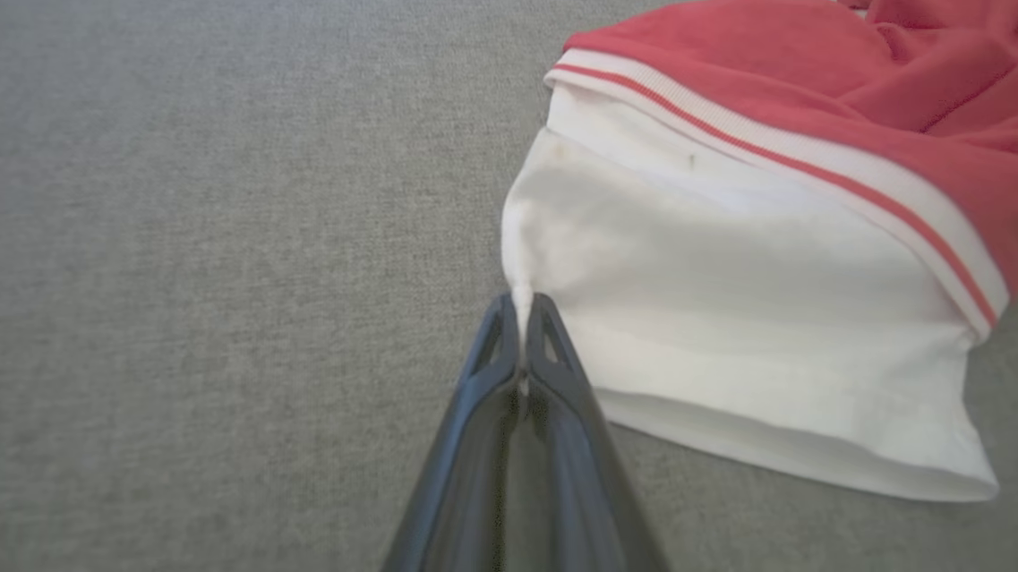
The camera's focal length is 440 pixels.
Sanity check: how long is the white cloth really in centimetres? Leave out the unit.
13.5
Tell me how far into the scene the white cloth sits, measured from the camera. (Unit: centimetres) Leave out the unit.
11.4
